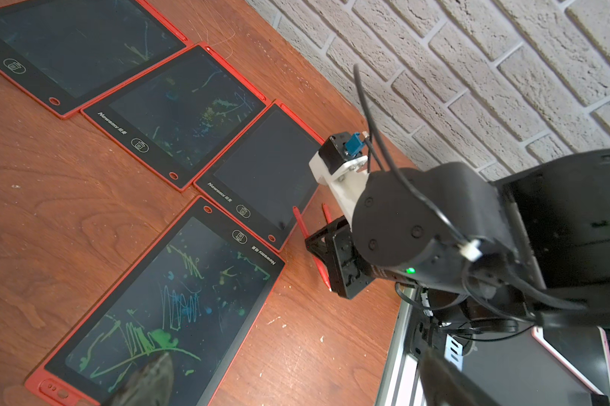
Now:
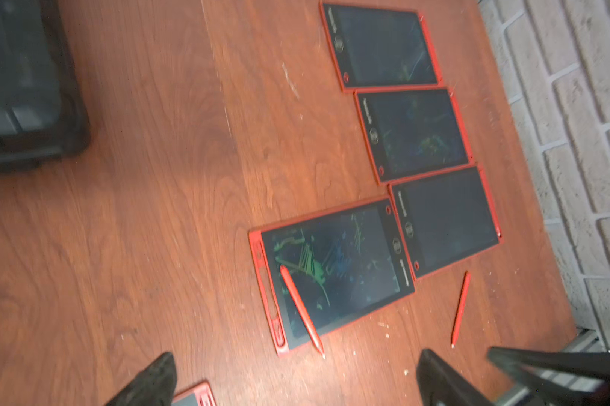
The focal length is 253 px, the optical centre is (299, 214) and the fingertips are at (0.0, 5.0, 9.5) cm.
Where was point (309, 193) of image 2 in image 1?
[92, 265]
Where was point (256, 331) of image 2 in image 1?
out of view
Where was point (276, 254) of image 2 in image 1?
[88, 372]
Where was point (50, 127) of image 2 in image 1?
out of view
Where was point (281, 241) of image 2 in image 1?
[87, 351]
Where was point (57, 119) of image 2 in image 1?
out of view
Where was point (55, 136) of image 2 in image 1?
out of view
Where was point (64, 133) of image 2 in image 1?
out of view
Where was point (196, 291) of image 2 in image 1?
out of view
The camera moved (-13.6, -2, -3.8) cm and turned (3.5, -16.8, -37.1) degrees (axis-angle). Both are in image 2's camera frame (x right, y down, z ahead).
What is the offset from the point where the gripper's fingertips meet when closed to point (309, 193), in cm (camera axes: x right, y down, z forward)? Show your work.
Same point in image 1: (92, 265)
Lens distortion: small
With the camera's turn undone = (92, 265) rotated by (-3.5, 16.8, 37.1) degrees = (195, 178)
Shift in x = 195 - 309 = -114 px
Pixels from centre = 195 - 299 = -104 px
Depth = (focal length · move right - pixels from centre · move ahead) / shift = (253 · (-13.6) - (-104) · (-3.8)) / (-114) = (-3440.8 - 395.2) / (-114) = -3836 / (-114) = 33.6 cm
Right of the camera ≈ 1.3 cm
Down from the camera ≈ -2.6 cm
Offset = (right, down, depth) - fingertips = (1.3, -2.6, 33.6) - (0.0, 5.0, 9.5) = (1.3, -7.6, 24.1) cm
Between the fingers? no
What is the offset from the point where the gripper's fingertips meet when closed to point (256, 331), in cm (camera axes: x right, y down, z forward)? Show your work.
Same point in image 1: out of view, so can't triangulate
Estimated depth ≈ 29.7 cm
Right of the camera ≈ -5.0 cm
Down from the camera ≈ 12.9 cm
Offset = (right, down, depth) - fingertips = (-5.0, 12.9, 29.7) - (0.0, 5.0, 9.5) = (-5.0, 7.9, 20.2) cm
Between the fingers? no
